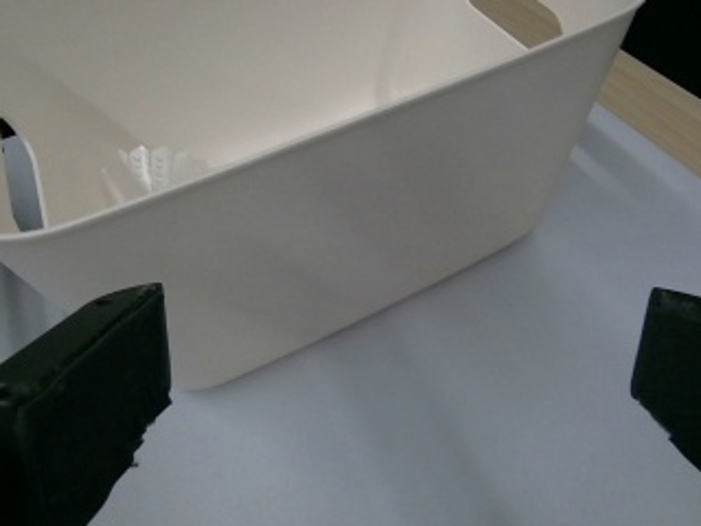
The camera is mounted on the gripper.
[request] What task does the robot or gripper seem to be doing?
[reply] Possibly putting objects into or taking them out of a container
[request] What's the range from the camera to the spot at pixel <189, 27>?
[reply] It's 27.5 centimeters away.
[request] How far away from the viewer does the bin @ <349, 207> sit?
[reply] Looks like 17.1 centimeters.
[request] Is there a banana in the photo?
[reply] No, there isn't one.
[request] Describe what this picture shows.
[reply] Two dark gripper fingers are spread apart in front of an off-white plastic bin with cut-out handles, which stands on a pale grey-blue surface and has a whitish, ridged object partly visible inside.
